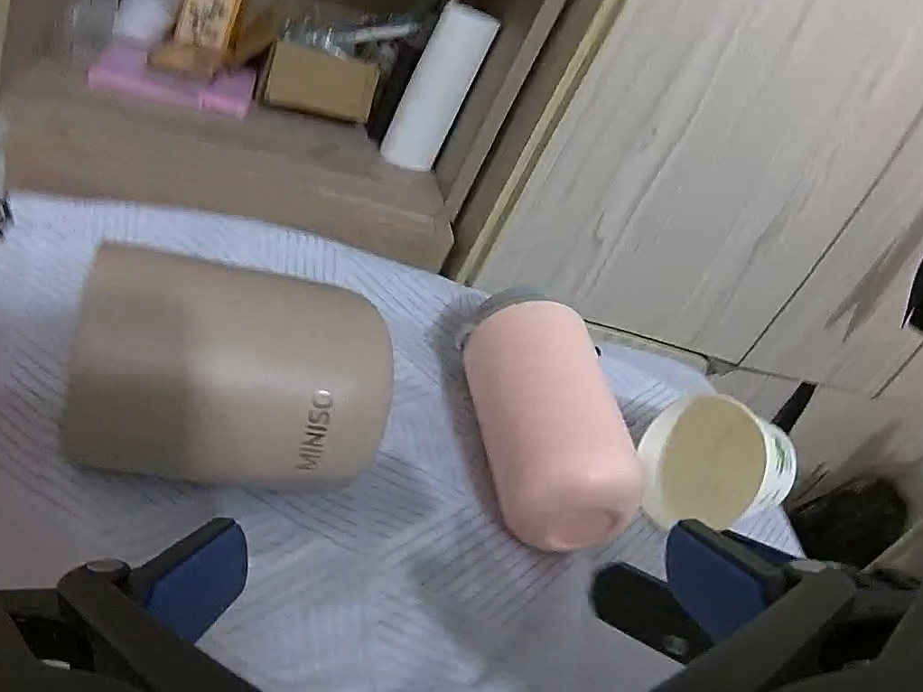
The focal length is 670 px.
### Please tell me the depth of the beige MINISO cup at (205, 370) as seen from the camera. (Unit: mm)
191 mm.

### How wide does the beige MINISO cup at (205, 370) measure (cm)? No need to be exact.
7 cm.

